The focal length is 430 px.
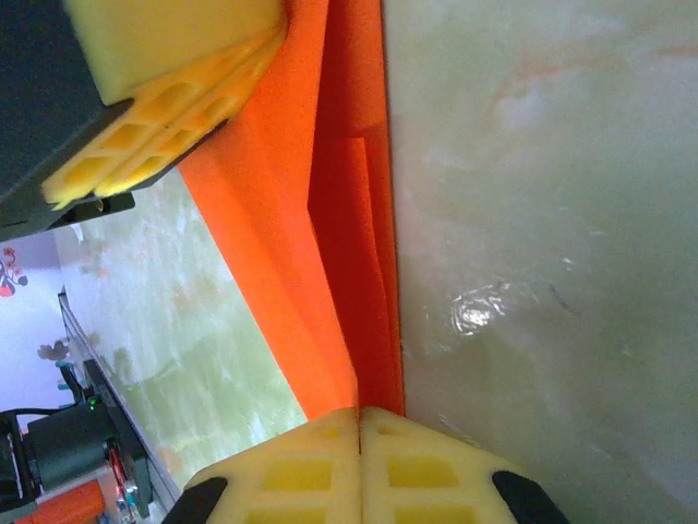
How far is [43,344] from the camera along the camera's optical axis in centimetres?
63.9

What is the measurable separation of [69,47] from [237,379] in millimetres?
117

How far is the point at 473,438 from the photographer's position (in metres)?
0.07

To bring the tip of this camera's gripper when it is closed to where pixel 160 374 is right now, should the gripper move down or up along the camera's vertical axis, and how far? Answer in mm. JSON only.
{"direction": "down", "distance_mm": 28}

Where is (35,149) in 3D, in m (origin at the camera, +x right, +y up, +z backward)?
(-0.052, 0.019, -0.069)

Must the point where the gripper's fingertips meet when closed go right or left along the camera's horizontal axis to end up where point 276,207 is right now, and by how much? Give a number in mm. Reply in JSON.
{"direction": "left", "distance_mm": 20}

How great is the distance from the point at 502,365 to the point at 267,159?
70mm

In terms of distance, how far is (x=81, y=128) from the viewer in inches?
2.70

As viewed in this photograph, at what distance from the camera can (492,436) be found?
7.2 centimetres

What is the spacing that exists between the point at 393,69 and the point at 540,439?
65 millimetres

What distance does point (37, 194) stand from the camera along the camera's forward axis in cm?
7.9

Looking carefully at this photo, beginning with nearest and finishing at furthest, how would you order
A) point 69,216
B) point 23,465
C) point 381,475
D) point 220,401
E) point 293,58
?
point 381,475 → point 293,58 → point 69,216 → point 220,401 → point 23,465

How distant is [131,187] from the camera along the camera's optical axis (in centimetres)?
11.2

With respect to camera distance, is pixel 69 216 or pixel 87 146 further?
pixel 69 216

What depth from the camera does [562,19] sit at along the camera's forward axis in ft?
0.17

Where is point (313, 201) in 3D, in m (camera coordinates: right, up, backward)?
(-0.008, 0.013, -0.091)

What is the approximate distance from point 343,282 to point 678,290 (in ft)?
0.18

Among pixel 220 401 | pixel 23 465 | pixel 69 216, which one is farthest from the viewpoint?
pixel 23 465

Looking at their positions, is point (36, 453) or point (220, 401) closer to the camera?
point (220, 401)

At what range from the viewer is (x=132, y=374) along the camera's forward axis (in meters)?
0.31

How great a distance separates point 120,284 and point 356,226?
0.25 m

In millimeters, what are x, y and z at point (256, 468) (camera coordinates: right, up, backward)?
(-15, -33, -67)

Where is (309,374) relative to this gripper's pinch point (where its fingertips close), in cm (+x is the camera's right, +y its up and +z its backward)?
(-1.3, 0.8, -1.6)

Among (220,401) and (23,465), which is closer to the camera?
(220,401)

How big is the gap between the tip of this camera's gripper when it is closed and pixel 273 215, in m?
0.05

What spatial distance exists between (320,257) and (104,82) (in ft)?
0.16

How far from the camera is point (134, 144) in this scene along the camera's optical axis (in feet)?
0.29
